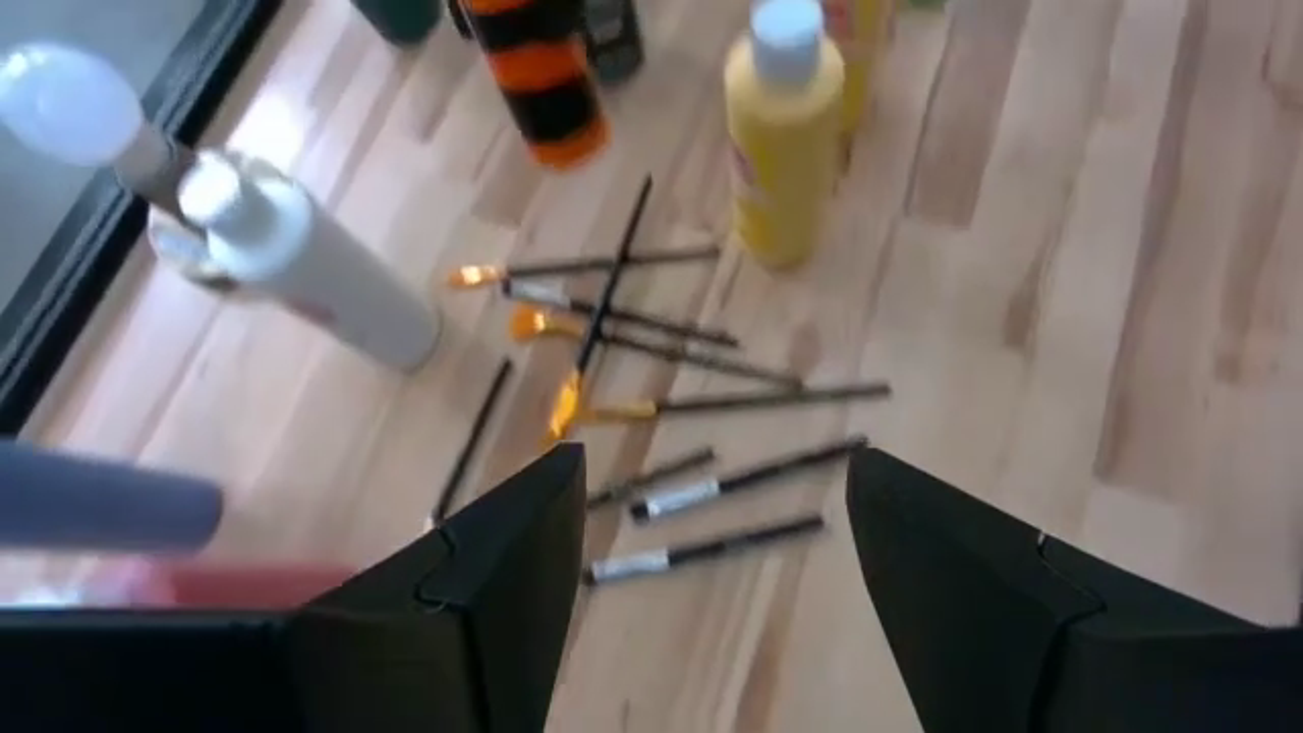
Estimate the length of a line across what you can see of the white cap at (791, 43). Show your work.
Physical span ≈ 2.5 cm
Edges: (754, 43), (821, 43)
Apparent span = 821 − 754 = 67 px
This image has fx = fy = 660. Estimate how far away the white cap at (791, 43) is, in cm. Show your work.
Depth = focal length × physical span / apparent span = 660 × 2.5 / 67 = 24.6 cm
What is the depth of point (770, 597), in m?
0.339
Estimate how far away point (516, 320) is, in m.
0.407
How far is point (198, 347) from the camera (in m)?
0.438
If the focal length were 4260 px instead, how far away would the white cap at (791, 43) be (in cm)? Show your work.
Depth = focal length × physical span / apparent span = 4260 × 2.5 / 67 = 159.0 cm
